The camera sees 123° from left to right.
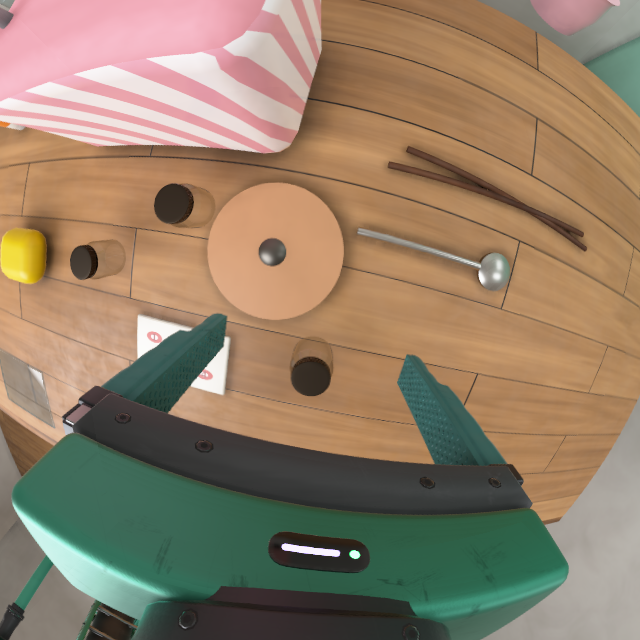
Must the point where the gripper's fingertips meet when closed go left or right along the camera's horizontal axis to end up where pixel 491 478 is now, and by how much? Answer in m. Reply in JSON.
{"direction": "right", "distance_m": 0.055}

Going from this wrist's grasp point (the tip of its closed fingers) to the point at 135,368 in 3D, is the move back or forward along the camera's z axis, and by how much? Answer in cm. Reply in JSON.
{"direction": "back", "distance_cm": 10.1}

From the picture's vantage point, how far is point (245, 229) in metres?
0.360

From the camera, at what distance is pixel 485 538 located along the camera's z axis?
0.159ft

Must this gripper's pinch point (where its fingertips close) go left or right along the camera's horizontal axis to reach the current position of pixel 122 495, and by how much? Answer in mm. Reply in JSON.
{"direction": "left", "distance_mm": 35}

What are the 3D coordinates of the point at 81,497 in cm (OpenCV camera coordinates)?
(-4.6, 3.4, 3.7)

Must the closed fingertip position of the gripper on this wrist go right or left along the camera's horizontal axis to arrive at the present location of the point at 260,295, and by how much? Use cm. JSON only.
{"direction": "left", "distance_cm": 7.4}

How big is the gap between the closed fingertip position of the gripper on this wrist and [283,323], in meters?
0.211

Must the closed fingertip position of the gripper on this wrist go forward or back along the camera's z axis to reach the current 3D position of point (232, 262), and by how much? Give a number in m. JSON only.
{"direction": "forward", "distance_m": 0.165}

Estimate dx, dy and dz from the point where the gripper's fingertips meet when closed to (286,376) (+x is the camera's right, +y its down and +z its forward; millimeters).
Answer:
(-46, 62, 227)

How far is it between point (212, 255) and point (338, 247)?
0.166m

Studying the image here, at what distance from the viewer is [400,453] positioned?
1.557 ft

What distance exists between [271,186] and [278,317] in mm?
172

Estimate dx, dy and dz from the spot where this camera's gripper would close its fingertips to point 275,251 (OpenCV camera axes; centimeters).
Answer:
(-5.1, -10.6, 15.3)

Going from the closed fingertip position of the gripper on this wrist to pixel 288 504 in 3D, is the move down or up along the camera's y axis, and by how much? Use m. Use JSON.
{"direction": "down", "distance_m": 0.017}

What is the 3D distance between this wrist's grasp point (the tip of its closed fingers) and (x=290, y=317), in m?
0.193

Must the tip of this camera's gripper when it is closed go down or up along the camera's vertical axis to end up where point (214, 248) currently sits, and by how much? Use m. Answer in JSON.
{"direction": "up", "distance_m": 0.116}

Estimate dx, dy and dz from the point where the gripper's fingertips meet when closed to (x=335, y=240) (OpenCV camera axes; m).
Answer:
(0.023, -0.121, 0.159)

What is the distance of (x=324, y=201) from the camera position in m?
0.366

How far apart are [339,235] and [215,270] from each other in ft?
0.555
